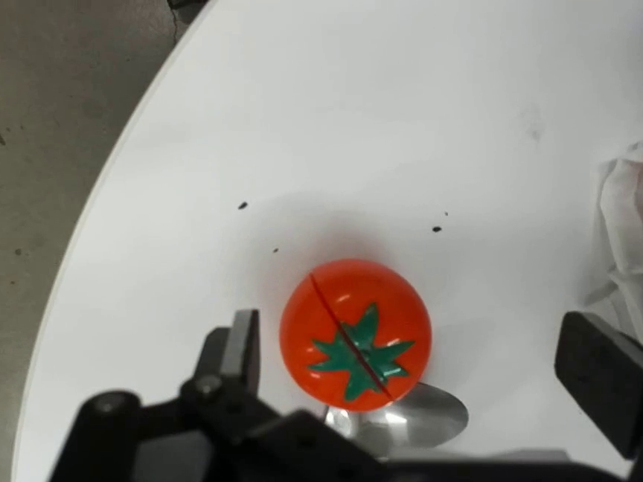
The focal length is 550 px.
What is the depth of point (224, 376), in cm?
12.0
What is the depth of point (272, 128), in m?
0.215
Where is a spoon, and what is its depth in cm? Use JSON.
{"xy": [423, 419], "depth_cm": 22.7}
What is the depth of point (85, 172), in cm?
98.8
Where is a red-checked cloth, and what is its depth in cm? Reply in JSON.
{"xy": [631, 208], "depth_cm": 22.0}
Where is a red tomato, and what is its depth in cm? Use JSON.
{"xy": [352, 309], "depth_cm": 18.8}
